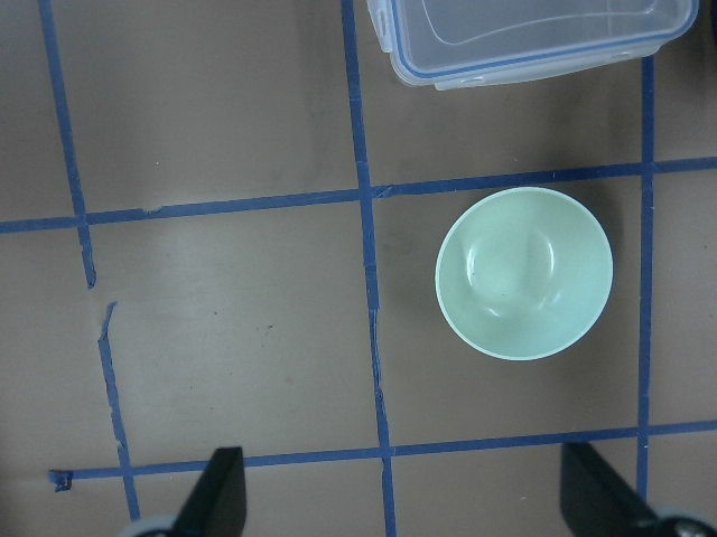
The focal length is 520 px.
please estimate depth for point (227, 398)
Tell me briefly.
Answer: Maybe 48.1 centimetres.
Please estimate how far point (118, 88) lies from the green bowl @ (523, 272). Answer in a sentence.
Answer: The distance is about 37.5 centimetres.
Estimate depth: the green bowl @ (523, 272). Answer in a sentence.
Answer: That's 45.0 centimetres.
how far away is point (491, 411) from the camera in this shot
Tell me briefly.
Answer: 48.0 centimetres, roughly.
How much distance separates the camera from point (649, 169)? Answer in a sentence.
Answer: The camera is 43.8 centimetres from point (649, 169).
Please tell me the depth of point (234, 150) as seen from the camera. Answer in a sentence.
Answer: It's roughly 43.9 centimetres from the lens.
